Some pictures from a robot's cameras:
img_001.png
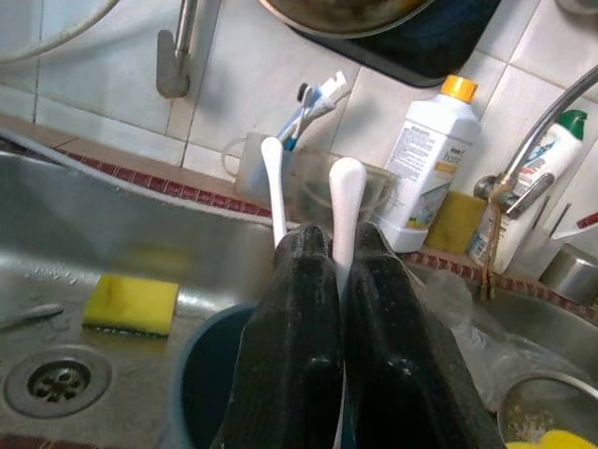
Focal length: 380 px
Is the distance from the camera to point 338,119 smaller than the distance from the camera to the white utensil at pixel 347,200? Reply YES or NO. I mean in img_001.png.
NO
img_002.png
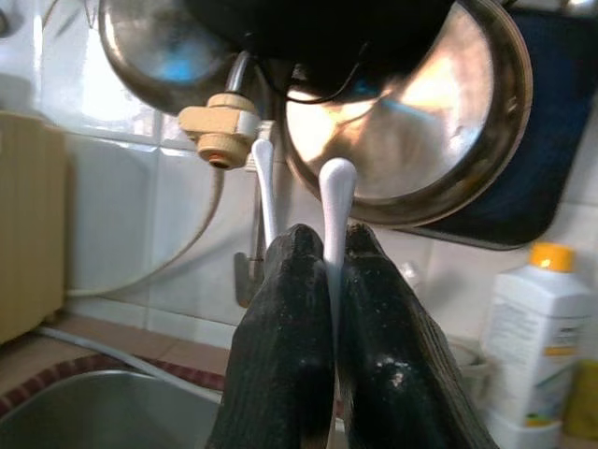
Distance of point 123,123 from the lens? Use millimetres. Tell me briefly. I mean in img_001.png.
The z-distance from the camera to point 123,123 is 497 millimetres.
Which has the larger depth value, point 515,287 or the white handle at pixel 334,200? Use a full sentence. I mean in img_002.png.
Measured from the camera, the farther of point 515,287 and the white handle at pixel 334,200 is point 515,287.
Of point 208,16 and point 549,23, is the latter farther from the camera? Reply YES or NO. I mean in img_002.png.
YES
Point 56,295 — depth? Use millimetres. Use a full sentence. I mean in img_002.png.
Relative to the camera, point 56,295 sits at a depth of 531 millimetres.
